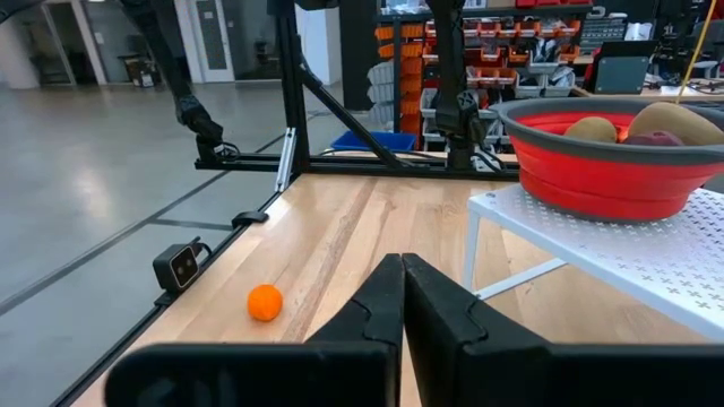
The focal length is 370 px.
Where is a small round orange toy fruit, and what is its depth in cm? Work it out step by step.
Location: (265, 301)
Edges: (265, 285), (265, 321)
Apparent span = 321 - 285 = 36 px
True span ≈ 4.1 cm
Depth = focal length × true span / apparent span = 370 × 4.1 / 36 = 42.1 cm
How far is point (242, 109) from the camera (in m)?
5.008
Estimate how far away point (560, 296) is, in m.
0.441
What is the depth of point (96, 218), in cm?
249.0
